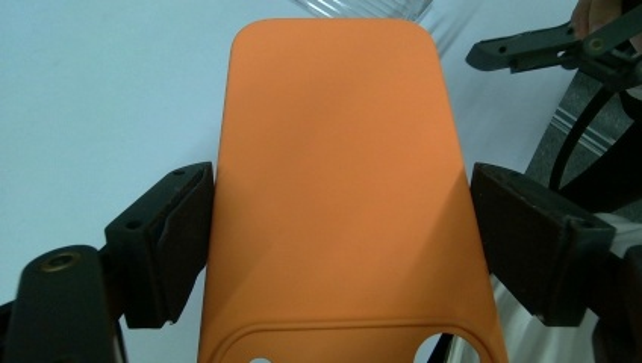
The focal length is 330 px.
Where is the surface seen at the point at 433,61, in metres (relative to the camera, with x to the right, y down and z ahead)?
(0.037, -0.039, 0.107)

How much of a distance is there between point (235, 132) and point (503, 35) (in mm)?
341

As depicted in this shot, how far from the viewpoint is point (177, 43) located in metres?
0.281

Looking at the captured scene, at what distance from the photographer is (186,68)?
0.894 feet

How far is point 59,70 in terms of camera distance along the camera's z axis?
25.8 centimetres

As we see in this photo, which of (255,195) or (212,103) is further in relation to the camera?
(212,103)

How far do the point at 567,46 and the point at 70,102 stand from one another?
321 mm

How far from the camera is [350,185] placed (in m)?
0.090

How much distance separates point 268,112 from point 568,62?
151 mm

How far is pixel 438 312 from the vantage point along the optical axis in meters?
0.078

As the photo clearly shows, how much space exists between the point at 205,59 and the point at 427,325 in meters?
0.273

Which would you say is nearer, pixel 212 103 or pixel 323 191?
pixel 323 191

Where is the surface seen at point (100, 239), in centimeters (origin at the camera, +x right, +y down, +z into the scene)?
(-14.6, 3.9, 21.7)

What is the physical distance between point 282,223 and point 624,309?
0.071 m

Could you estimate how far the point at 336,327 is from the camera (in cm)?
7.6

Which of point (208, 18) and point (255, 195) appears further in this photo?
point (208, 18)

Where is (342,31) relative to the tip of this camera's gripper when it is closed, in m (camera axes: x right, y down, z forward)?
(-0.002, -0.053, 0.000)

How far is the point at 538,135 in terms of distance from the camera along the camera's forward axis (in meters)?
0.292

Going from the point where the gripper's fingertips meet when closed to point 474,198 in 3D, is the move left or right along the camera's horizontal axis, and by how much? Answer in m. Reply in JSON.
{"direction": "right", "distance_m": 0.033}

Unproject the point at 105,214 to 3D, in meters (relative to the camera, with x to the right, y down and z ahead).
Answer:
(-0.148, 0.022, 0.223)

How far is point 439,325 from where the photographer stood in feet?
0.253

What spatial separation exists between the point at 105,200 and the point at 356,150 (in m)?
0.209

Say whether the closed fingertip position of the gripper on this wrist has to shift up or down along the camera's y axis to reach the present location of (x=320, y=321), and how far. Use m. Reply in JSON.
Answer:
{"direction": "down", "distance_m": 0.031}

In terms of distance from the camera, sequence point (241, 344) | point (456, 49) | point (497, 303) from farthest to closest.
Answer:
point (456, 49), point (497, 303), point (241, 344)

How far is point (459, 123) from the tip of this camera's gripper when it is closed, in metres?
0.213

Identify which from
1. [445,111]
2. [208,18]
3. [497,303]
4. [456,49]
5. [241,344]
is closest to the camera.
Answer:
[241,344]

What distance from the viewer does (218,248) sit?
8.4 centimetres
